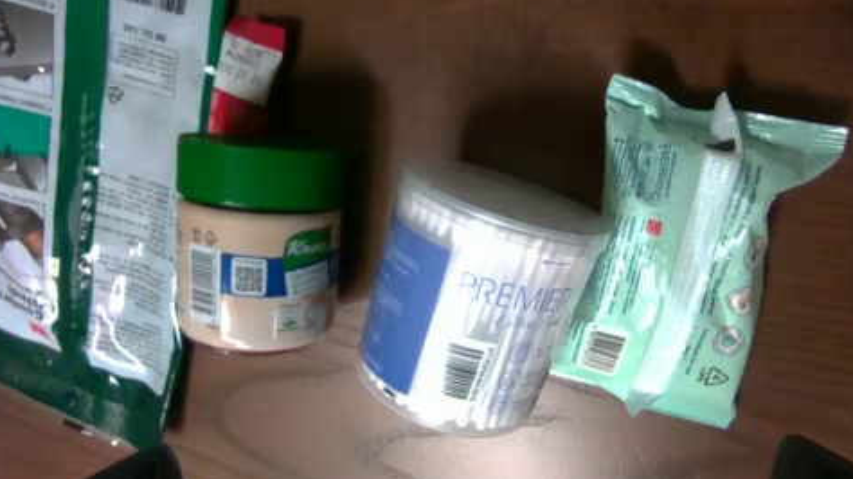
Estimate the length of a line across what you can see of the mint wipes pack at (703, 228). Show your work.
Physical span ≈ 12.5 cm
Opposite edges: (668, 412), (728, 105)
Span in pixels = √((728 − 668)² + (412 − 105)²) = 313 px
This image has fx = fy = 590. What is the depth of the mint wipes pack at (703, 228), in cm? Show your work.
Depth = focal length × physical span / span in pixels = 590 × 12.5 / 313 = 23.6 cm
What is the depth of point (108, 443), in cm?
35.5
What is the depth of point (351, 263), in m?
0.283
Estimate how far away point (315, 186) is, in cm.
22.9
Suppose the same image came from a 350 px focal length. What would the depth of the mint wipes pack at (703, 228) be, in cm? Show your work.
Depth = focal length × physical span / span in pixels = 350 × 12.5 / 313 = 14.0 cm
